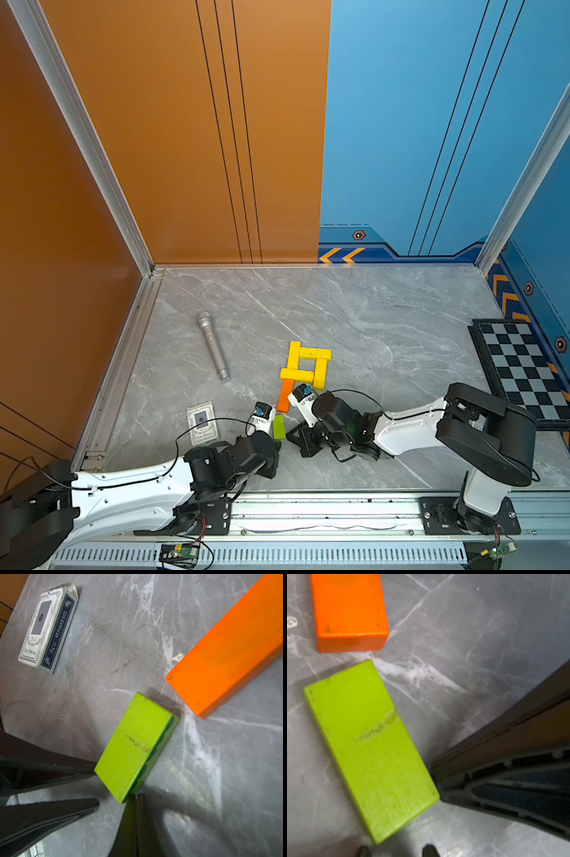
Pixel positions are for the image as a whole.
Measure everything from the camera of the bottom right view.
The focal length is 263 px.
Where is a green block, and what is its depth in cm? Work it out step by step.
Pixel: (372, 748)
Edges: (336, 674), (407, 823)
Size in the image = √((407 - 336)² + (823 - 674)²) = 165 px
True size ≈ 5.8 cm
Distance from the camera = focal length × true size / size in the image = 263 × 5.8 / 165 = 9.2 cm
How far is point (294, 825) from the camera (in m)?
0.10
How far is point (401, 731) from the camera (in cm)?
10.2
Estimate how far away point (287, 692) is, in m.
0.11
